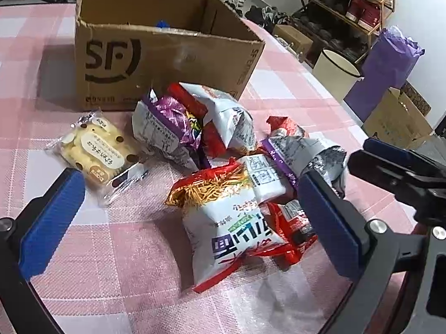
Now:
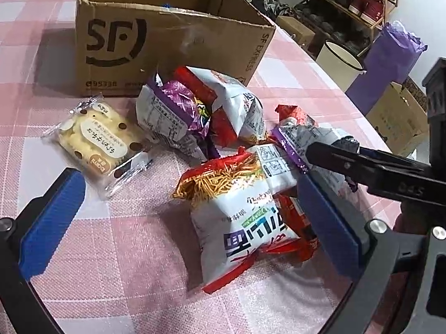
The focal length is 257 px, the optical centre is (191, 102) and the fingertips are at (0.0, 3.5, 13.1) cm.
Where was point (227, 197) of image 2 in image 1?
[214, 204]
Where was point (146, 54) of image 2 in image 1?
[141, 72]
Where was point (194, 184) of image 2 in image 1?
[185, 193]
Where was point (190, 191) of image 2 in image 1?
[182, 199]
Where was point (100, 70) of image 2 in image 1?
[98, 86]
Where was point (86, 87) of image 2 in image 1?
[85, 102]
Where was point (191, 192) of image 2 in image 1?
[182, 200]
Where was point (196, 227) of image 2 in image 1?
[188, 232]
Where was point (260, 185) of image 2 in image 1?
[246, 193]
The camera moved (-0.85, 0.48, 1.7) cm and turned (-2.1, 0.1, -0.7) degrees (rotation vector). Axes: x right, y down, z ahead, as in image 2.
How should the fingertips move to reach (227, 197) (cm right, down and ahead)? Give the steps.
Same point in image 1: (214, 204)
Lens distortion: small
With the camera's turn undone = (214, 204) rotated by (2.1, -0.1, 0.7) degrees = (212, 193)
Disparity in x = 212 - 227 = -15 px
Pixels from centre = 212 - 191 = 21 px
Depth = (focal length * move right - pixels from centre * move ahead) / disparity = (257 * (-0.85) - 21 * 1.7) / (-15) = (-218.45 - 35.7) / (-15) = -254.15 / (-15) = 16.9 cm
Right of the camera ~ 2.5 cm
Down from the camera ~ 6.6 cm
From the fingertips = (right, down, depth) - fingertips = (2.5, 6.6, 16.9) - (0.0, 3.5, 13.1) = (2.5, 3.1, 3.8) cm
Is that point where the fingertips would close? no
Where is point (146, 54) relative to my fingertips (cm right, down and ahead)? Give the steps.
Same point in image 1: (141, 72)
Lens distortion: small
With the camera's turn undone = (141, 72) rotated by (2.1, -0.1, 0.7) degrees = (141, 62)
Disparity in y = 62 - 54 = 8 px, too small to triangulate
Depth ~ 26.4 cm
Right of the camera = (x - centre x) * depth / focal length = (146 - 191) * 26.4 / 257 = -4.6 cm
Down from the camera = (y - centre y) * depth / focal length = (54 - 102) * 26.4 / 257 = -4.9 cm
From the fingertips = (right, down, depth) - fingertips = (-4.6, -4.9, 26.4) - (0.0, 3.5, 13.1) = (-4.6, -8.4, 13.3) cm
Is that point where the fingertips would close? no
